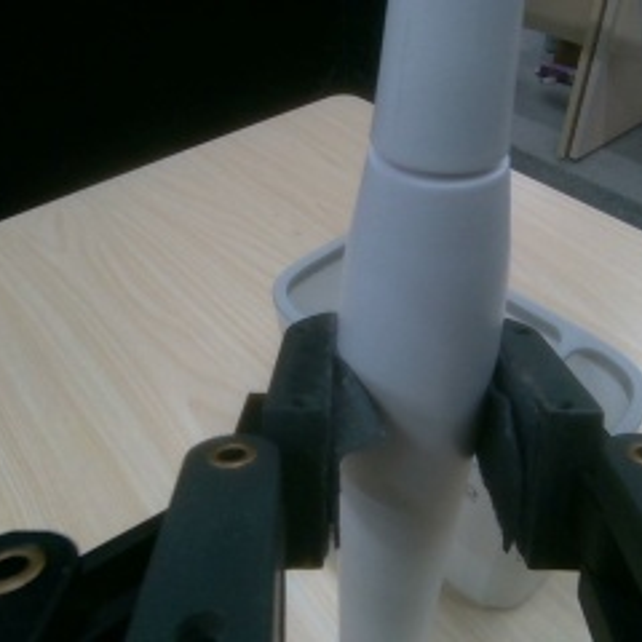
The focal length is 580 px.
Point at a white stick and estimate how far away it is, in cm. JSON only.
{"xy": [429, 234], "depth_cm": 7.6}
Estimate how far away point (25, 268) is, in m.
0.45
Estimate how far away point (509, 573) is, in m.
0.23
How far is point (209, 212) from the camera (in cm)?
49.1
